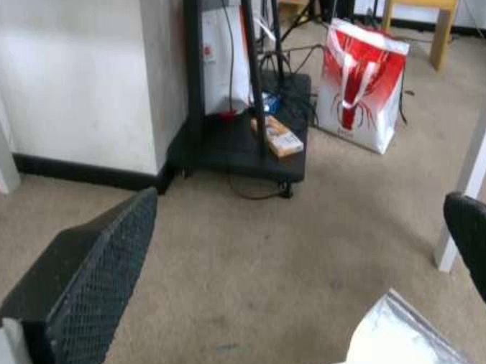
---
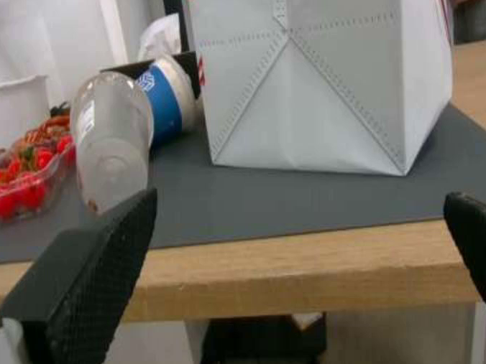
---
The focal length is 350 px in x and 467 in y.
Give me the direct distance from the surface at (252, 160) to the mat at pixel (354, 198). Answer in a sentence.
I'd say 12.5 cm.
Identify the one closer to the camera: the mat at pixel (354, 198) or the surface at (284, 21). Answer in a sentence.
It looks like the mat at pixel (354, 198) is nearer.
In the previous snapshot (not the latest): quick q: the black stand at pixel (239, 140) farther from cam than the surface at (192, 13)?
Yes
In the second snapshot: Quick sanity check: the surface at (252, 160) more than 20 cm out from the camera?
Yes
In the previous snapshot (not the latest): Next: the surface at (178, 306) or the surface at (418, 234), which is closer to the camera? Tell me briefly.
Should be the surface at (178, 306).
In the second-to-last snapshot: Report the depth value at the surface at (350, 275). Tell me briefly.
About 84.3 cm from the camera.
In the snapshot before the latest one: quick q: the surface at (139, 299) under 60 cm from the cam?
No
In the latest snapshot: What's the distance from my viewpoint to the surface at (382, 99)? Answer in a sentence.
I'd say 24.4 cm.
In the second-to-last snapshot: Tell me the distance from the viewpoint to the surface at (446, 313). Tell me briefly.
Estimated at 75.4 cm.
